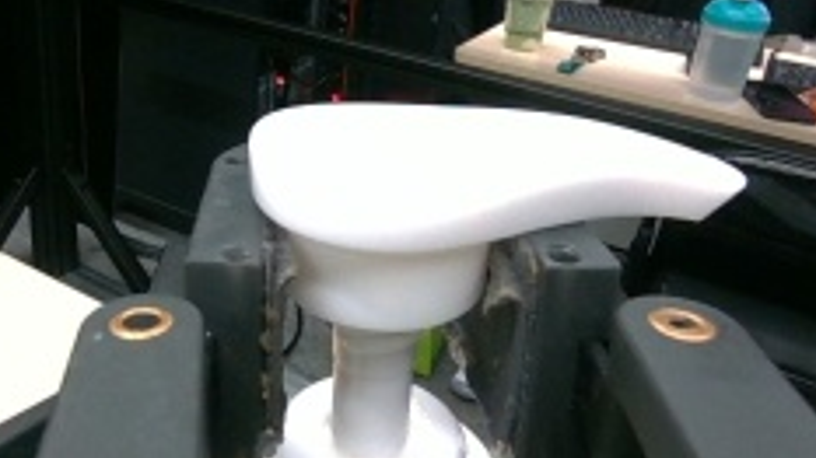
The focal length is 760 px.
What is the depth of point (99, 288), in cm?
183.7
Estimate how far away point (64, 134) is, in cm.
171.1
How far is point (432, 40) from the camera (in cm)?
212.0
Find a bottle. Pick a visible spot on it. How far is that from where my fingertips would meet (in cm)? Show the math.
Where the fingertips would meet: at (363, 201), depth ≈ 11.2 cm
Bottle: at (733, 15), depth ≈ 107.7 cm
Ahead = object depth - fingertip depth = 107.7 - 11.2 = 96.5 cm
Right of the fingertips ≈ 60.3 cm
Down from the fingertips ≈ -20.7 cm
Distance = √(ahead² + right² + down²) = √(96.5² + 60.3² + (-20.7)²) = 115.7 cm
